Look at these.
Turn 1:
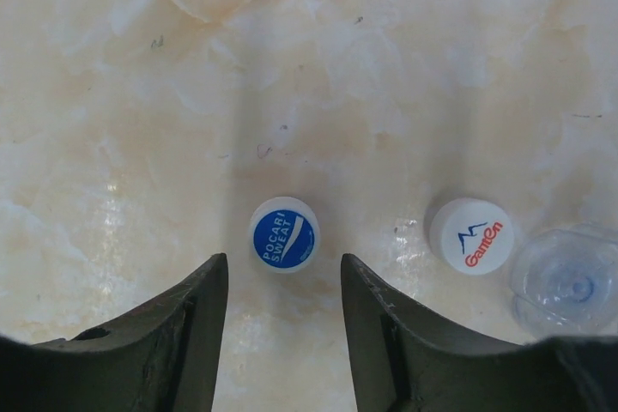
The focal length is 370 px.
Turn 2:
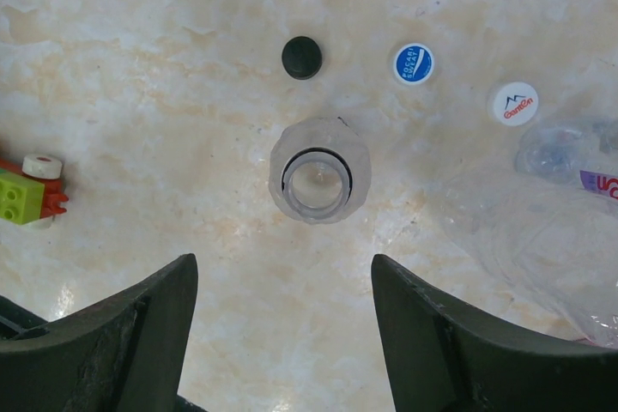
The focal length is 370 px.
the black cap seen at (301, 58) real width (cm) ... 3.0
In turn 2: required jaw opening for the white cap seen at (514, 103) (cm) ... 3.2
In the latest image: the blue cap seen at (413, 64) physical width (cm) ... 2.7
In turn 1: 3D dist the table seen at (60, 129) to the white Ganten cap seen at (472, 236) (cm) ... 18.4
